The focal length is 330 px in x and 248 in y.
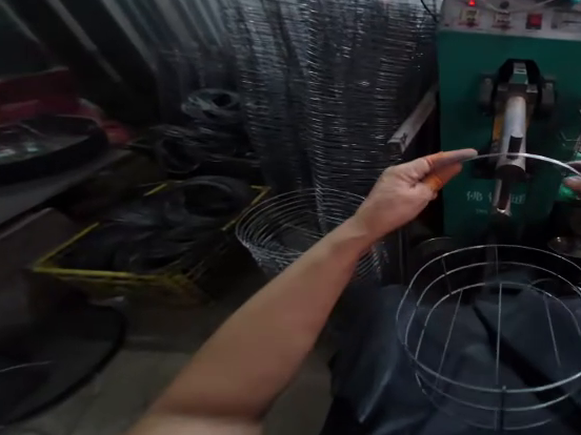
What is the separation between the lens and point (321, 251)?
32.9 cm

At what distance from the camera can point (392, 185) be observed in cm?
30.8

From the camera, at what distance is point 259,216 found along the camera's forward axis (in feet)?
3.116

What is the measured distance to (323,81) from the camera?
83.1 cm

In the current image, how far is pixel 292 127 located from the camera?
1.164 m

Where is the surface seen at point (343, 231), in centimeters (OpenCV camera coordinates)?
(4.0, 1.9, 32.6)

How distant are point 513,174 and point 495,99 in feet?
1.127

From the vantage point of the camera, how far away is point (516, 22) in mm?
463

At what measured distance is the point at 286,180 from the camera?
136.7 centimetres

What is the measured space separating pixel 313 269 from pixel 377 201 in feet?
0.288

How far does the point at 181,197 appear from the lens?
1430 mm

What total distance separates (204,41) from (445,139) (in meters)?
1.195

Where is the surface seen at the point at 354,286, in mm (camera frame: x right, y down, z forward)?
(137, 217, 888)

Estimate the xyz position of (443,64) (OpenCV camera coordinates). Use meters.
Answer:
(0.258, -0.411, 0.604)

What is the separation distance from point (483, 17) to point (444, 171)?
510 millimetres

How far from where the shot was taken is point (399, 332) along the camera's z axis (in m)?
0.575
